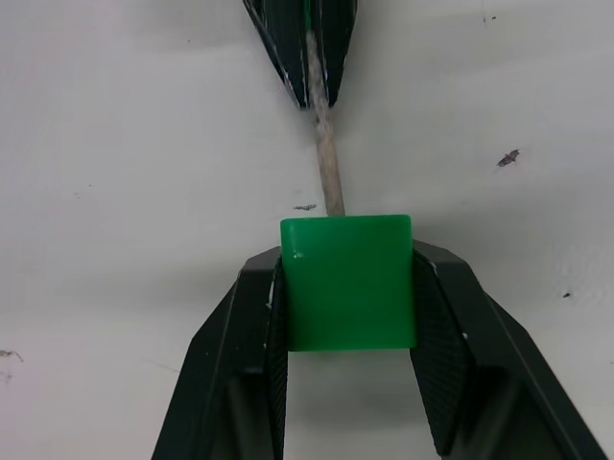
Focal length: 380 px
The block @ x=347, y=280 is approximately 2.6 centimetres in width.
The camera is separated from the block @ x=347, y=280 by 8.0 centimetres.
